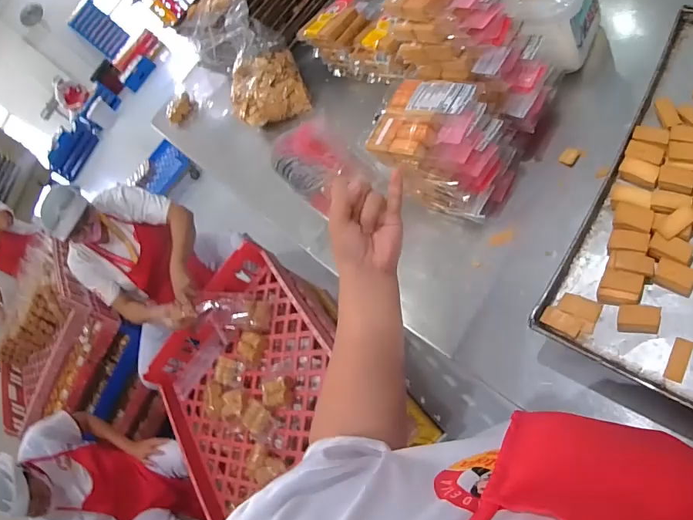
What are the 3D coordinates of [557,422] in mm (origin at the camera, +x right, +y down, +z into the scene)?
(142, 115, 290)

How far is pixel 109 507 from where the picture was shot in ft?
4.102

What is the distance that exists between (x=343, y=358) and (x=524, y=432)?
0.211 meters

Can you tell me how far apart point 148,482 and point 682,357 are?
152.5 centimetres

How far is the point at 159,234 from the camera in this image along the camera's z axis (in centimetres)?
153.1

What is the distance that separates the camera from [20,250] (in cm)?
194.8

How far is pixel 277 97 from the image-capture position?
91.5 centimetres

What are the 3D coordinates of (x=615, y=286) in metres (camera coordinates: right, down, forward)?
(0.233, 0.026, 0.366)

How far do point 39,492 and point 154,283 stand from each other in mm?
818

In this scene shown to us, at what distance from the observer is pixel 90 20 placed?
18.816ft

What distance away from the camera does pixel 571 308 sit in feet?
1.290

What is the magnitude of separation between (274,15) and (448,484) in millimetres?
1072

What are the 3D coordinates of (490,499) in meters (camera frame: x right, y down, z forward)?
(0.075, 0.133, 0.227)

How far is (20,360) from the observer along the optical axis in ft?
5.775

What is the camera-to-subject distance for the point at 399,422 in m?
0.442

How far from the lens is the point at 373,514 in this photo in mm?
227
